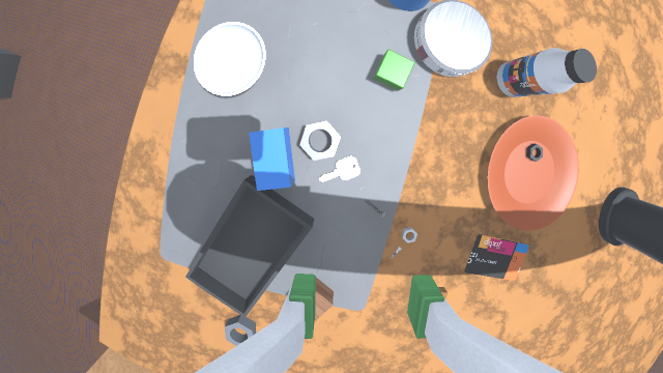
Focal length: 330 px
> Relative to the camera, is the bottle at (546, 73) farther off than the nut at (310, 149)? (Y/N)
N
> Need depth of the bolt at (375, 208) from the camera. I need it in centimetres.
37.4
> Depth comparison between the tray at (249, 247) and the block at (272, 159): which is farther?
tray
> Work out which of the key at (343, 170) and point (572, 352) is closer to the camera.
key at (343, 170)
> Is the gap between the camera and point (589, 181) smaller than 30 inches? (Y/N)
Y
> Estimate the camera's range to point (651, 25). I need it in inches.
12.4
